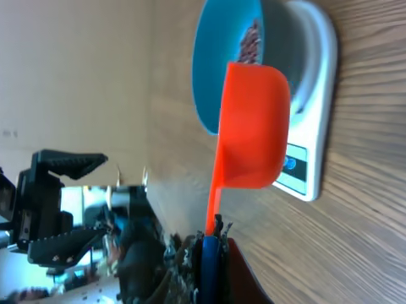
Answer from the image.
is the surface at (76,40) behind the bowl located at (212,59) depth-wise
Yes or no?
Yes.
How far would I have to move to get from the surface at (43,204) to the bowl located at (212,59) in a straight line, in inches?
11.2 in or so.
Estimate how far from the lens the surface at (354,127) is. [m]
It's 0.259 m away.
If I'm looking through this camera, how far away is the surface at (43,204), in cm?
Looks like 34.7 cm.
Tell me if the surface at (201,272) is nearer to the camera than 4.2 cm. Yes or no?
No.
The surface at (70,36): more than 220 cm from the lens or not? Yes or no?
No.
